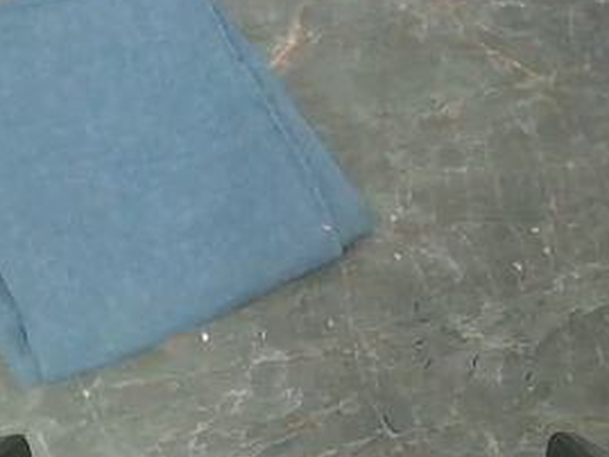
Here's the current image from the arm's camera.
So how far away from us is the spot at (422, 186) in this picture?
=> around 0.546 meters
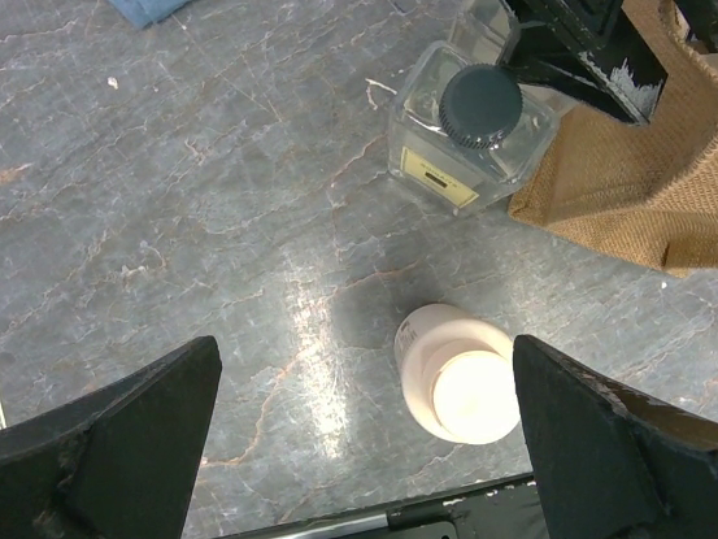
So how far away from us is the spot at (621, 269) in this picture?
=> around 0.394 meters
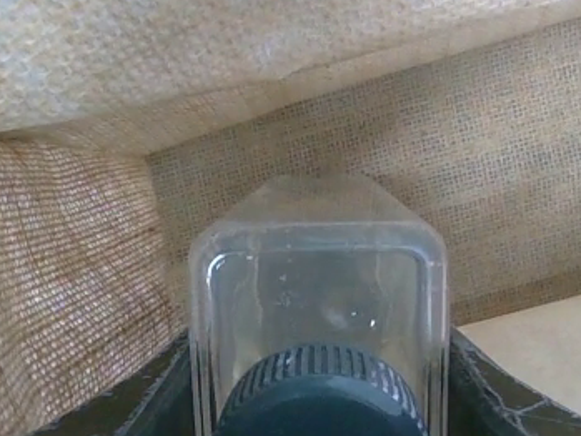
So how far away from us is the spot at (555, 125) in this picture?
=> around 0.266 meters
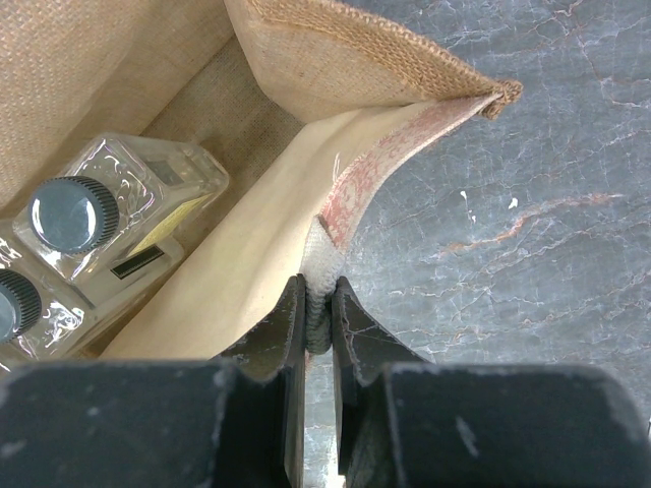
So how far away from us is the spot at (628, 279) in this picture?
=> around 0.379 meters
